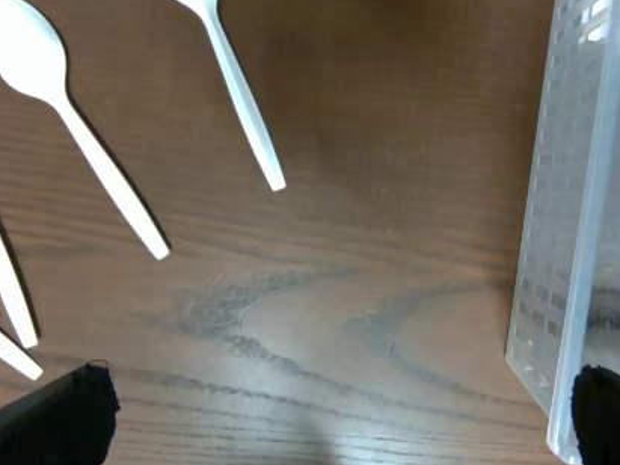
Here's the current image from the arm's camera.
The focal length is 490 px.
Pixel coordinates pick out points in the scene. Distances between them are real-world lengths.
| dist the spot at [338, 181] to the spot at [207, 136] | 77 millimetres |
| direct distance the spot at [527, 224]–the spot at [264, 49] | 176 millimetres |
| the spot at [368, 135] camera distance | 272 millimetres |
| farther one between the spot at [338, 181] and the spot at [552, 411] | The spot at [338, 181] |
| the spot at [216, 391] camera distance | 288 millimetres |
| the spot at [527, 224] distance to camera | 268 millimetres |
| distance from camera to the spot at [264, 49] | 269 millimetres |
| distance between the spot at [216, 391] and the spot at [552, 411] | 179 millimetres |
